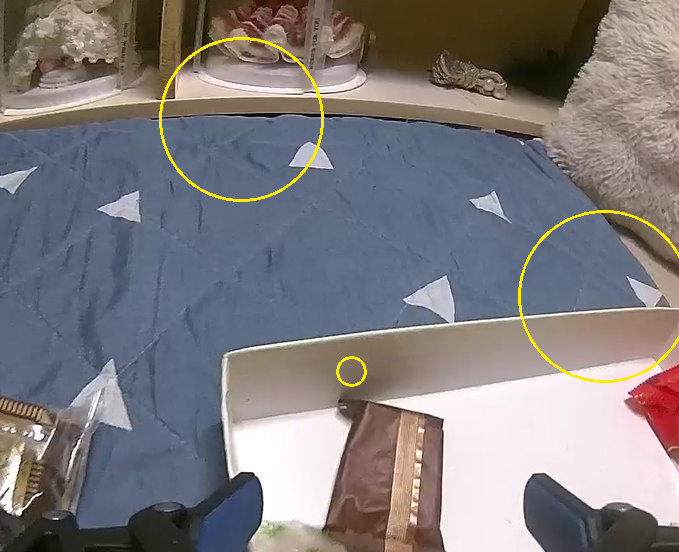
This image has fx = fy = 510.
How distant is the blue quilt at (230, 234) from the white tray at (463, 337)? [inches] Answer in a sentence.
My estimate is 6.7 in.
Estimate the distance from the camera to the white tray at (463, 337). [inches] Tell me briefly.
Somewhere near 10.1 in.
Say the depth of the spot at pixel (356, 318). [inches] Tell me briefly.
Around 12.0 in.
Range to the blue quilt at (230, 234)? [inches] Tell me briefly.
Estimated at 13.3 in.
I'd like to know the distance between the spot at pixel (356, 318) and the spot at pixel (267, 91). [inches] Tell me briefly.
Around 11.8 in.
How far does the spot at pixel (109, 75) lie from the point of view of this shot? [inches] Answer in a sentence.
The spot at pixel (109, 75) sits about 18.4 in away.
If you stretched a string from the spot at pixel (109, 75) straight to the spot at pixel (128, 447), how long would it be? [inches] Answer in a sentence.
They're about 16.1 in apart.
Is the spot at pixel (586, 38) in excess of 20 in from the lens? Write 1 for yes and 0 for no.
1
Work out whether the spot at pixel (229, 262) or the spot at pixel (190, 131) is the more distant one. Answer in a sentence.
The spot at pixel (190, 131), it's more distant.
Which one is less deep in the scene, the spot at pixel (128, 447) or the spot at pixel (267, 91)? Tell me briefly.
the spot at pixel (128, 447)
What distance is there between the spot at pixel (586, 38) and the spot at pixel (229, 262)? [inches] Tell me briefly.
Somewhere around 30.2 in.
